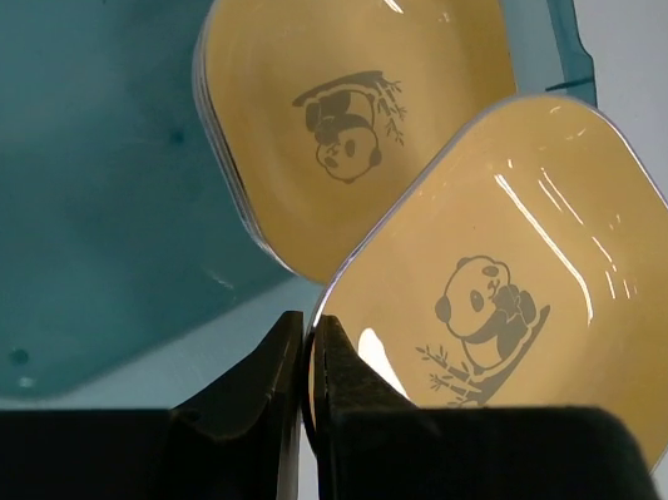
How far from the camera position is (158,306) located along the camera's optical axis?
0.846 feet

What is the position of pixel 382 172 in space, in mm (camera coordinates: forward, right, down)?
(251, 25, -39)

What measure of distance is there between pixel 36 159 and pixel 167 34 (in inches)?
3.38

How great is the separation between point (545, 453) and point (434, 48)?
24.4 centimetres

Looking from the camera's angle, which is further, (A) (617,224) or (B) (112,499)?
(A) (617,224)

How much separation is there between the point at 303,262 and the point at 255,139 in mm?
59

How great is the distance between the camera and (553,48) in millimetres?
301

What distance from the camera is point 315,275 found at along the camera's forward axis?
215 mm

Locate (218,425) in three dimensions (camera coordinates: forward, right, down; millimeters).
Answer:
(67, -16, 25)

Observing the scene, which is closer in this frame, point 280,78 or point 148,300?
point 280,78

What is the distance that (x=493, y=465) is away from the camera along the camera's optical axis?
0.030 m

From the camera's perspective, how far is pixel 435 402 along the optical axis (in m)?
0.163

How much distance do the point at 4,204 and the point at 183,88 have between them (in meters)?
0.101

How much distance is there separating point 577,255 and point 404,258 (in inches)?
3.02

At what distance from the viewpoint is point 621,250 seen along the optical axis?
0.626ft

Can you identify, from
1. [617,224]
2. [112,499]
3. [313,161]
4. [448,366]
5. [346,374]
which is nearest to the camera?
[112,499]

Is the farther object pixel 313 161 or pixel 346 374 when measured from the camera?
pixel 313 161

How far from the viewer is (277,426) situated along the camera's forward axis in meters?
0.075

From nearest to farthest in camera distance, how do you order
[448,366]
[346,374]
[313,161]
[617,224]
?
[346,374]
[448,366]
[617,224]
[313,161]

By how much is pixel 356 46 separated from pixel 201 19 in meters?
0.079

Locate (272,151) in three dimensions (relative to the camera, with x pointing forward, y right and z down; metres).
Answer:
(0.228, -0.028, -0.045)

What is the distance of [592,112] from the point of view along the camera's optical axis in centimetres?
16.6

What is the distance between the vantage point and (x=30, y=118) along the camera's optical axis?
0.225 metres
